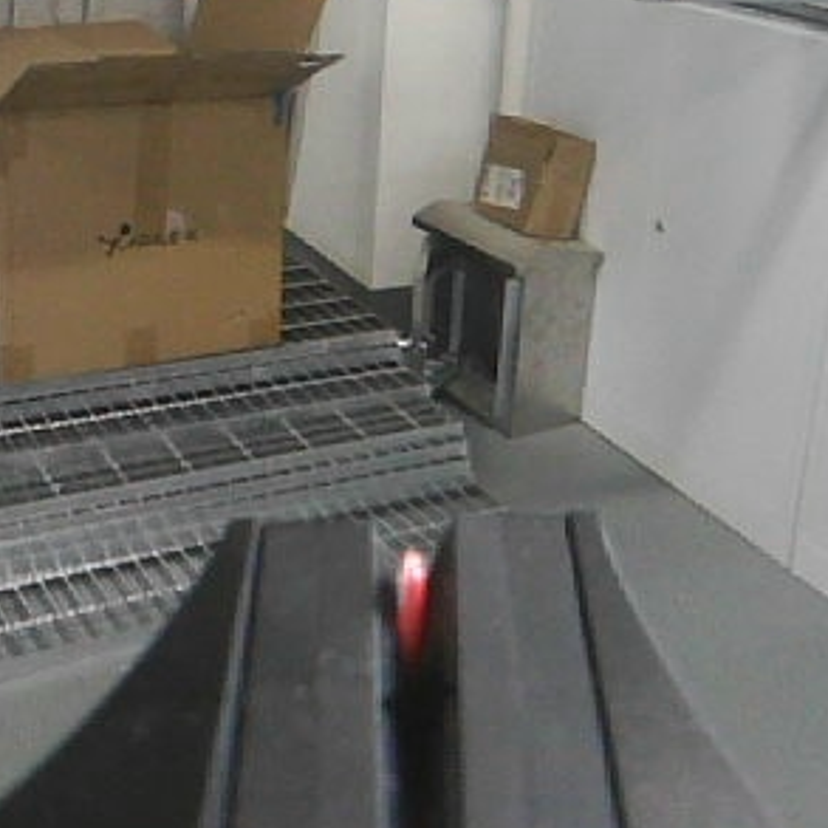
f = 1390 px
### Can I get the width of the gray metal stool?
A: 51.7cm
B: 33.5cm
B

